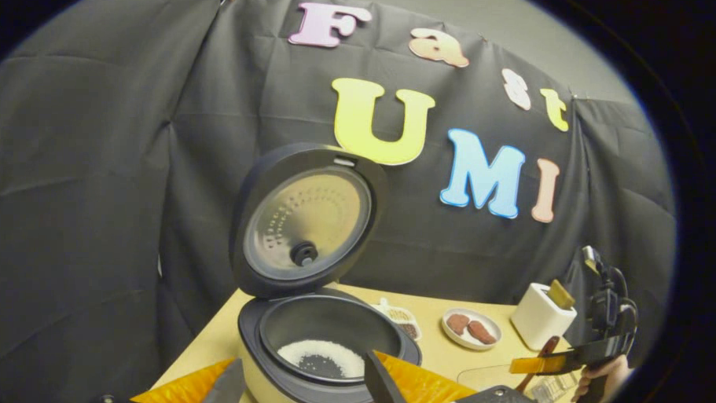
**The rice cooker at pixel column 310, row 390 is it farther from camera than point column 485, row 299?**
No.

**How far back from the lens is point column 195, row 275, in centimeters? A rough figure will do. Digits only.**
75

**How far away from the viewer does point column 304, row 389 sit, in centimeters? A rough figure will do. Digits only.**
20

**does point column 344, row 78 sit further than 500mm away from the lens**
Yes.

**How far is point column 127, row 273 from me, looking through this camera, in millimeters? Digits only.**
484

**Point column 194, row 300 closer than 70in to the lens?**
Yes.

